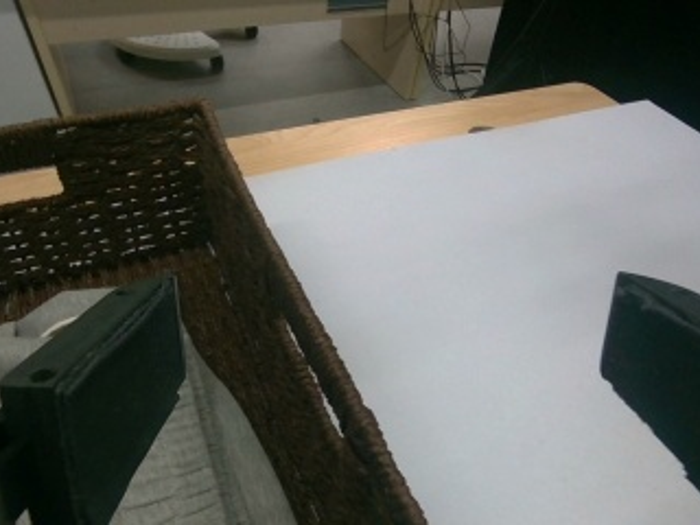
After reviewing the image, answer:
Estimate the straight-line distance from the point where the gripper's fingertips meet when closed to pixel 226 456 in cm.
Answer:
17.1

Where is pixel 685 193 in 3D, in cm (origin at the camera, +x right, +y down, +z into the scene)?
(35.5, -7.3, 49.8)

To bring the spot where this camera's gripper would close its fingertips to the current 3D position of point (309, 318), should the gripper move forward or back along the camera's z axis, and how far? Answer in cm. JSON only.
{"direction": "forward", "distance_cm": 7.5}

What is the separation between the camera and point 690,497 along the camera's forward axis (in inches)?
11.01

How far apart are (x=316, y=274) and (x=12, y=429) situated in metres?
0.31

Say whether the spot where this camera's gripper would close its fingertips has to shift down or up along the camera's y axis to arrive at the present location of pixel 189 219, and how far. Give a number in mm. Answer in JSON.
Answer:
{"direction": "up", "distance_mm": 39}

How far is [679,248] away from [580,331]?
6.54 inches

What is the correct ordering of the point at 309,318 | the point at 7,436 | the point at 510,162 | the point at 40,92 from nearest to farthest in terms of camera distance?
the point at 7,436 < the point at 309,318 < the point at 510,162 < the point at 40,92

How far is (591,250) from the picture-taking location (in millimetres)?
422

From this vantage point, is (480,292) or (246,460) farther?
(480,292)

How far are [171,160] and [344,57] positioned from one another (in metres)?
1.90

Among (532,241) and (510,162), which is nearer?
(532,241)

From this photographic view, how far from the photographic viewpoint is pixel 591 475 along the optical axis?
0.28 metres

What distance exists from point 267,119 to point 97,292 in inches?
57.29

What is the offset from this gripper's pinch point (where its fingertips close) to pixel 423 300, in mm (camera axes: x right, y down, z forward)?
(46, 22, 250)

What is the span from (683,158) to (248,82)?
5.232ft

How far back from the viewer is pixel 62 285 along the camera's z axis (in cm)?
33.0

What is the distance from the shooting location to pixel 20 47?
45.78 inches

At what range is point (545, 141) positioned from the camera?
54.1 cm

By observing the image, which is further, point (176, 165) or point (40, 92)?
point (40, 92)

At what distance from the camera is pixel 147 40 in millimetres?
1736

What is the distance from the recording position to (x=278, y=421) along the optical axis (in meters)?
0.27

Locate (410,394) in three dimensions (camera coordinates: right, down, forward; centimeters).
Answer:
(3.9, 8.6, 30.8)

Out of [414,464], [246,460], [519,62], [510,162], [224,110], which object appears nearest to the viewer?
[246,460]

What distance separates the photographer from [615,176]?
50.7 cm

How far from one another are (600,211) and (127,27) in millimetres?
1308

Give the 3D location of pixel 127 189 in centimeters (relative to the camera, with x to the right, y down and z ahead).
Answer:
(-14.7, -4.9, 31.4)
